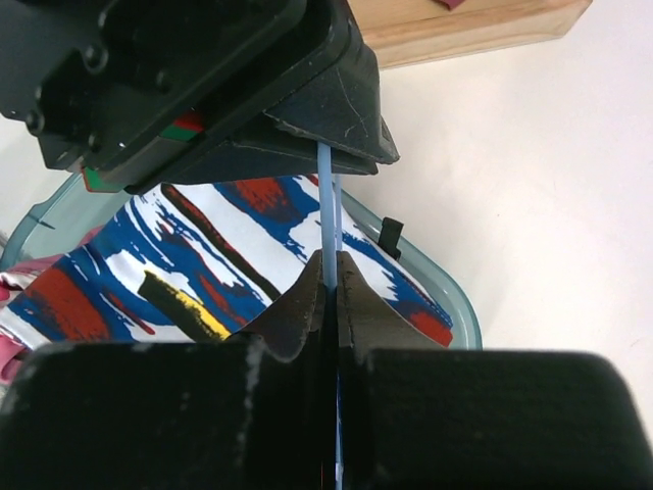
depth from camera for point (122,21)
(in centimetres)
7.3
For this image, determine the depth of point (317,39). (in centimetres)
8.3
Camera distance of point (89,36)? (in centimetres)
7.5
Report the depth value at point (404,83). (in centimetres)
47.5
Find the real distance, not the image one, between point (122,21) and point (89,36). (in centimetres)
0.8
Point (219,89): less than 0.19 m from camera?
Yep
